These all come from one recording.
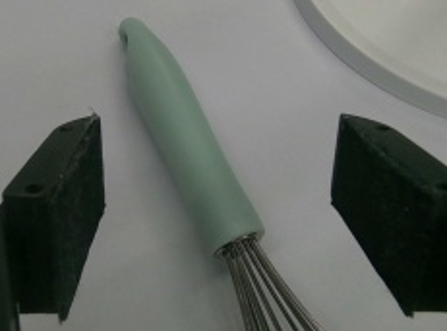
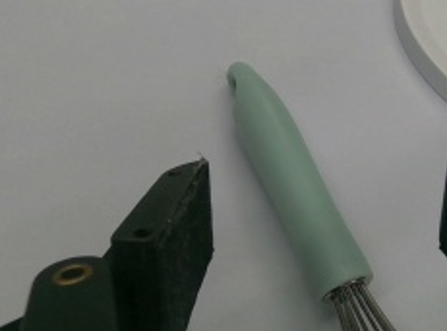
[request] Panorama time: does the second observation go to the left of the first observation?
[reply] yes
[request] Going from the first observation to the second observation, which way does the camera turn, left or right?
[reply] left
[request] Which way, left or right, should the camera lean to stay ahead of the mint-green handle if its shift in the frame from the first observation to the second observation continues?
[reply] right
